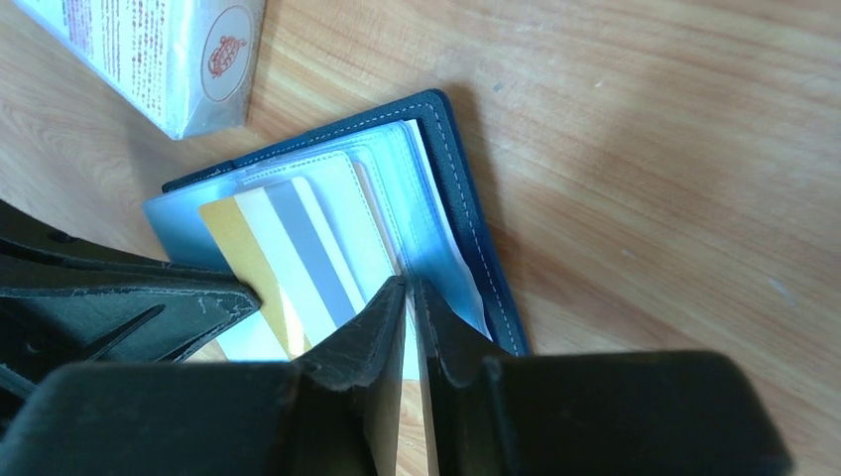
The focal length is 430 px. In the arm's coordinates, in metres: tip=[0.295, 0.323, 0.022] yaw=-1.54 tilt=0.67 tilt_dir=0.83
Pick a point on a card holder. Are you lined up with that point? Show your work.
Card holder: pixel (424, 108)
Where the gripper would land if it went straight down: (413, 274)
Gap right in the image ≈ 0.009 m
Gap up in the image ≈ 0.061 m
Image right, in the arm's axes = (cos(yaw), sin(yaw)) = (cos(-1.54), sin(-1.54)) = (0.031, -1.000)
Image up, in the arm's axes = (-sin(yaw), cos(yaw)) = (1.000, 0.031)
Move = gap right × image right + gap up × image up = 0.009 × (0.031, -1.000) + 0.061 × (1.000, 0.031) = (0.061, -0.007) m
Goal = tip + move = (0.295, 0.323) + (0.061, -0.007) = (0.356, 0.316) m
Distance to move = √(0.061² + (-0.007)²) = 0.061 m
Lined up (within 0.02 m)? 0.061 ≥ 0.02, so no
